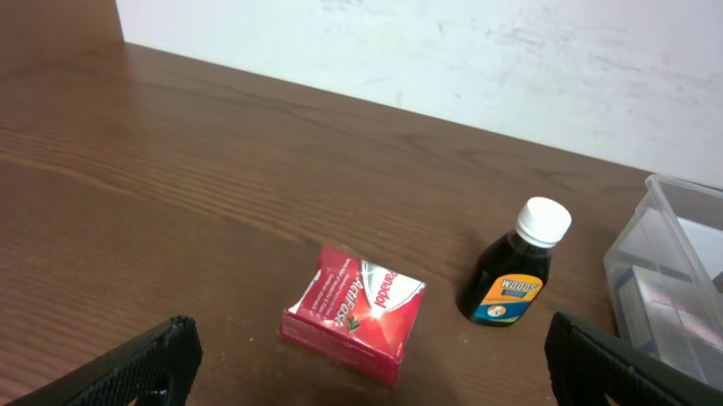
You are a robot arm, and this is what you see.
estimated depth of the small dark bottle at (x=508, y=281) = 0.262 meters
the red box at (x=350, y=319) width estimate = 0.075 meters
the small dark bottle at (x=508, y=281) width (real) = 0.046 meters
